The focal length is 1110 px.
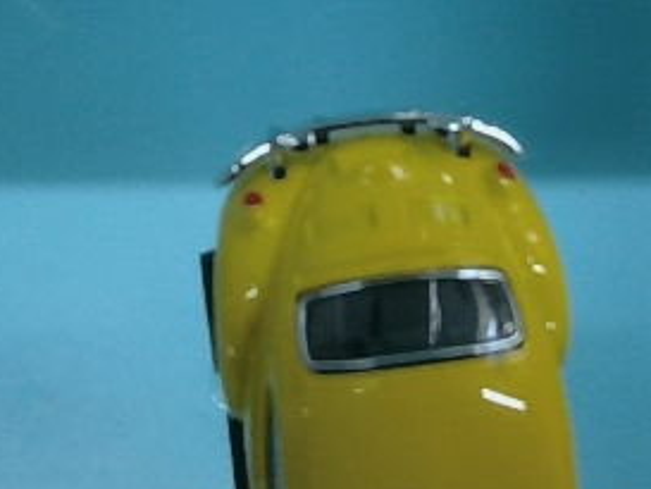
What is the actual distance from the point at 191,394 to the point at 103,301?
30 millimetres

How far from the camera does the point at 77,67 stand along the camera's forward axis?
240mm

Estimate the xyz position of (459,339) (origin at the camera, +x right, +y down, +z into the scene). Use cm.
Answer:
(1.5, 1.1, 12.9)

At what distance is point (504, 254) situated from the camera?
13.4 cm

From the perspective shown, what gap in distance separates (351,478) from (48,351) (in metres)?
0.149

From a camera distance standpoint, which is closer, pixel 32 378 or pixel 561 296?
pixel 561 296

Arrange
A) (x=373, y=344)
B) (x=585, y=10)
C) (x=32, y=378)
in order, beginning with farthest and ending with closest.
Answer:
(x=32, y=378)
(x=585, y=10)
(x=373, y=344)

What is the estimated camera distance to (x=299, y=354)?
0.130 m

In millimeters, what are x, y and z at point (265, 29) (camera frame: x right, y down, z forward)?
(-13, -46, 236)

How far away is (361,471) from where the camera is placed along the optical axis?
0.420ft

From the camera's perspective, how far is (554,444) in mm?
132

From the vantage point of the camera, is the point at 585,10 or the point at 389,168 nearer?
the point at 389,168

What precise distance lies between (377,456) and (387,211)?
0.095ft

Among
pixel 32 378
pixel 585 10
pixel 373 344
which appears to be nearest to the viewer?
pixel 373 344

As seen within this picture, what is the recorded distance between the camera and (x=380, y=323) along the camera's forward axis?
0.129 meters

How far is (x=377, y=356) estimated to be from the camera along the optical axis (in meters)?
0.128

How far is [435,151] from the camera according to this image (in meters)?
0.143

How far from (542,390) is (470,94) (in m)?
0.118

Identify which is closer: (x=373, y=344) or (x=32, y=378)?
(x=373, y=344)

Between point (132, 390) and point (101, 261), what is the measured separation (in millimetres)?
32

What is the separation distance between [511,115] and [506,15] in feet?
0.072

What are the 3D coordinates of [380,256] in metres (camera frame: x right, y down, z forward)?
(0.006, 0.001, 0.131)

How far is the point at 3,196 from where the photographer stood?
9.86 inches
